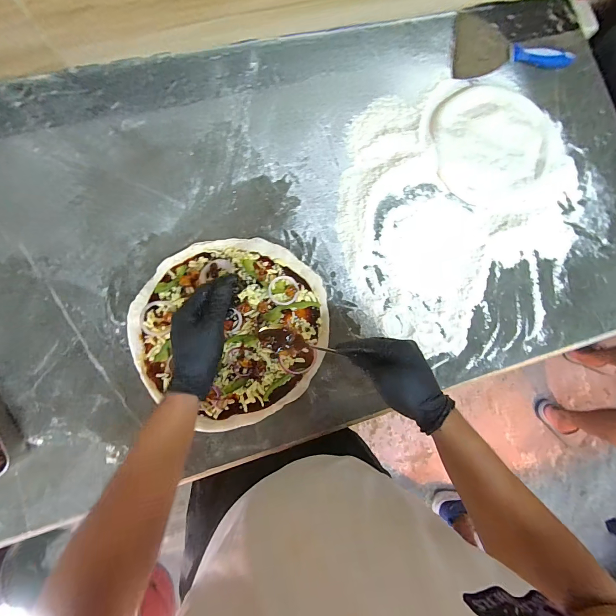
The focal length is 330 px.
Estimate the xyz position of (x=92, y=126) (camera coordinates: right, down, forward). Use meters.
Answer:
(-0.361, -0.302, 0.544)

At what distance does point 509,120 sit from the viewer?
24.30 inches

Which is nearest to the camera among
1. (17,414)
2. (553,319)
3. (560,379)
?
(17,414)

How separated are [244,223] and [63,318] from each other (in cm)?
31.7

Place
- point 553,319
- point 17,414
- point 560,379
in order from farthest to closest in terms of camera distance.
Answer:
point 560,379, point 553,319, point 17,414

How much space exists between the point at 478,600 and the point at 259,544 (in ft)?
0.660

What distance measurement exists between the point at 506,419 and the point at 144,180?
1714mm

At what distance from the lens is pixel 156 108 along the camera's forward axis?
22.18 inches

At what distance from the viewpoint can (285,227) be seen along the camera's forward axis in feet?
1.838

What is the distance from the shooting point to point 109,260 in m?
0.520

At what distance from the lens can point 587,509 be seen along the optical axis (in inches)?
59.69

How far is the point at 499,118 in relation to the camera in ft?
2.007

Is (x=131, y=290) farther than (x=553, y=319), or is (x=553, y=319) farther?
(x=553, y=319)

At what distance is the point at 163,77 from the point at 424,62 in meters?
0.486

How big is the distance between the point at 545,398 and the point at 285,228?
161.4 centimetres

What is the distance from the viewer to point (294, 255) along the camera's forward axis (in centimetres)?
55.1

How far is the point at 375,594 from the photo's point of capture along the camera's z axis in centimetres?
24.6

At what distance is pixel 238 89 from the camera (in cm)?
57.9

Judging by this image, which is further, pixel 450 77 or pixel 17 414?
pixel 450 77

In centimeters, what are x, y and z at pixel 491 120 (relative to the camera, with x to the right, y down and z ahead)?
(33.9, -34.5, 60.1)

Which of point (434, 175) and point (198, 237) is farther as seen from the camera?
point (434, 175)

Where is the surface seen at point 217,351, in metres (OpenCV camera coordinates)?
(-0.112, 0.054, 0.402)

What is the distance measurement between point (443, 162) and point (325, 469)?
0.549m
